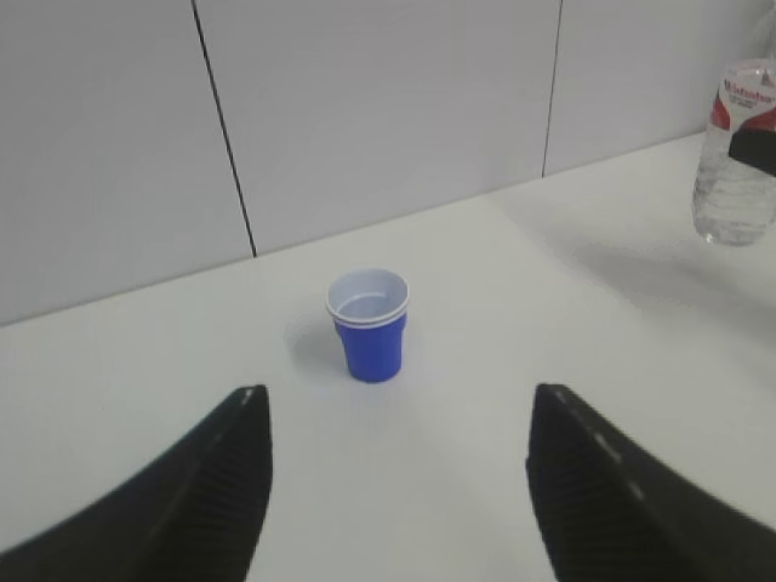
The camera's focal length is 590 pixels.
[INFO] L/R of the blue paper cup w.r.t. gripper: Left
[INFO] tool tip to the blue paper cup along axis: 267 mm
